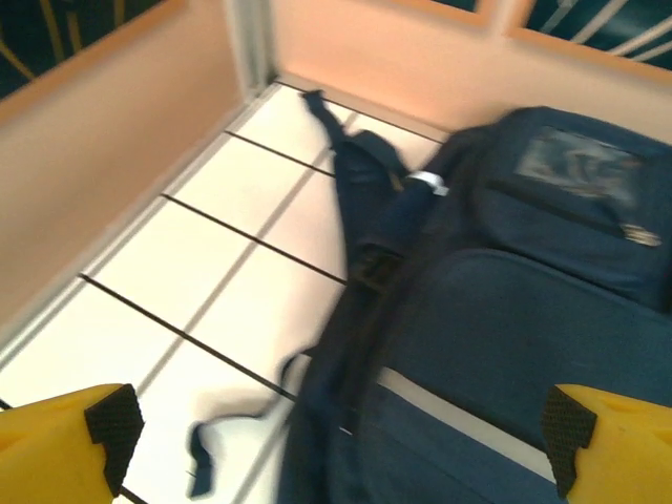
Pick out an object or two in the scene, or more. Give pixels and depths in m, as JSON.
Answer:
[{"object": "peach side wall", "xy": [95, 137], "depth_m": 0.344}, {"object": "loose dark strap", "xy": [357, 168], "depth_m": 0.386}, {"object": "backpack", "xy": [525, 294], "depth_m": 0.228}]

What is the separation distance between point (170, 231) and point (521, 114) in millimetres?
319

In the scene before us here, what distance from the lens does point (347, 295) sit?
0.28 meters

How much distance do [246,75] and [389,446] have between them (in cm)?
42.5

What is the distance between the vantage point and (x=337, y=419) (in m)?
0.23

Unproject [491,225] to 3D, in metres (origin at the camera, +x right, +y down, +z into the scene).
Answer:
(0.102, -0.019, 0.267)

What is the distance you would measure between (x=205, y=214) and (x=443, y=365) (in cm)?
25.8

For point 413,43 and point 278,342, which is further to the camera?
point 413,43

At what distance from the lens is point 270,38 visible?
1.547 feet

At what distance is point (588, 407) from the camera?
7.9 cm

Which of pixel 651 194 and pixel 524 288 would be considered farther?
pixel 651 194

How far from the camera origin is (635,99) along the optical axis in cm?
35.5

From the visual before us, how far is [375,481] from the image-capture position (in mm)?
196

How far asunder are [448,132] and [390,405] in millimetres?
335

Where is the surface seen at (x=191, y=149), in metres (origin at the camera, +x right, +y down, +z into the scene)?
(-0.146, -0.107, 0.424)

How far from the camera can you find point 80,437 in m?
0.07

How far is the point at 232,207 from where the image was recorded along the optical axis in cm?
38.4

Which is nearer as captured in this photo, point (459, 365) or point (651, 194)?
point (459, 365)
